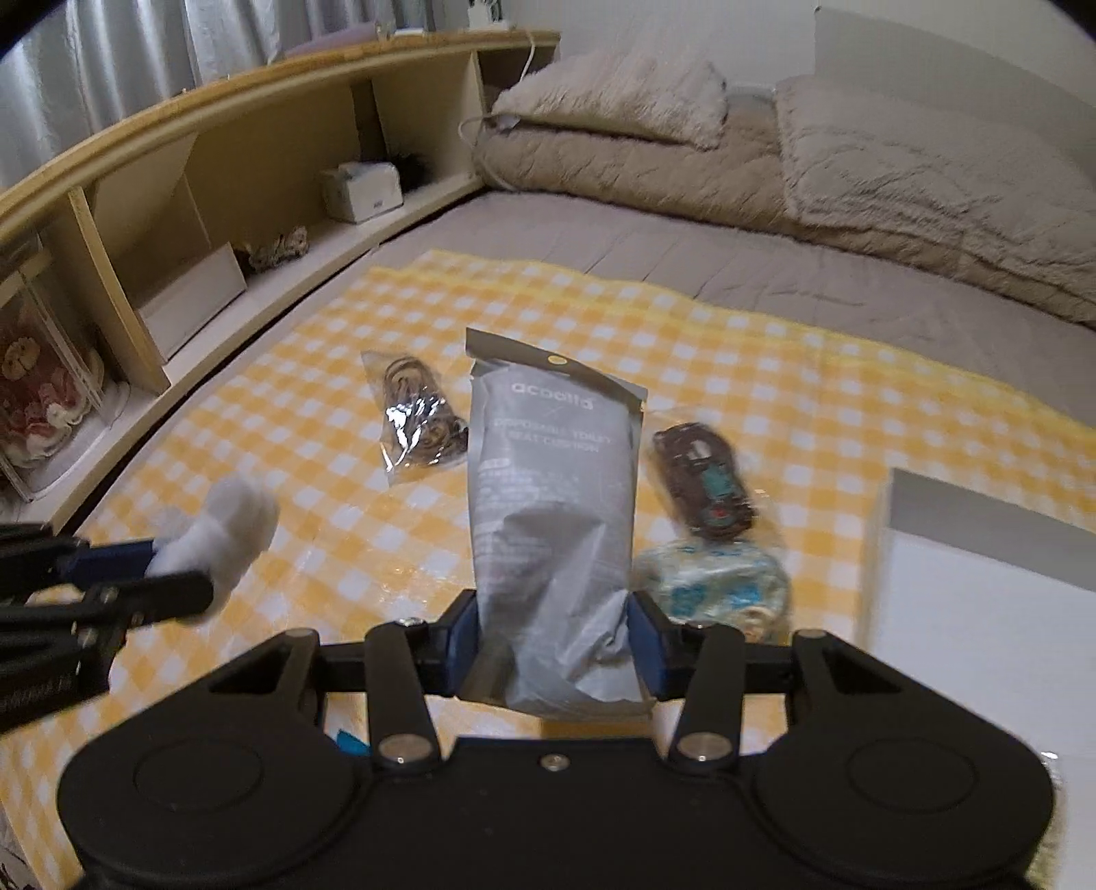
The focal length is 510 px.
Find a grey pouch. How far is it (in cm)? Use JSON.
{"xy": [553, 430], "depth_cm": 14.5}
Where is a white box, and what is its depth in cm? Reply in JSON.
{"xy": [359, 193], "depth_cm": 65.9}
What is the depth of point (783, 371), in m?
0.41
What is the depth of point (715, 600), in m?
0.24
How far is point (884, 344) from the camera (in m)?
0.42
